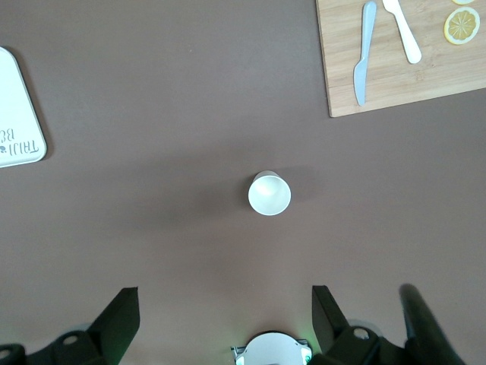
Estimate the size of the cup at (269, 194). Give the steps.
Real size ≈ 8.0 cm
Endpoints: (253, 179), (284, 209)
Apparent size = √((284 − 253)² + (209 − 179)²) = 43 px
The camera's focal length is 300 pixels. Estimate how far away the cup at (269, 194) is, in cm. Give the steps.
Depth = focal length × real size ÷ apparent size = 300 × 8.0 ÷ 43 = 55.8 cm
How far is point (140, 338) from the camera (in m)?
0.726
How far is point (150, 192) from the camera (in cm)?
62.1
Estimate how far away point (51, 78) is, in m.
0.560
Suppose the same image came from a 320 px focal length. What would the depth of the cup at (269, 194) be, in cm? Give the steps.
Depth = focal length × real size ÷ apparent size = 320 × 8.0 ÷ 43 = 59.5 cm
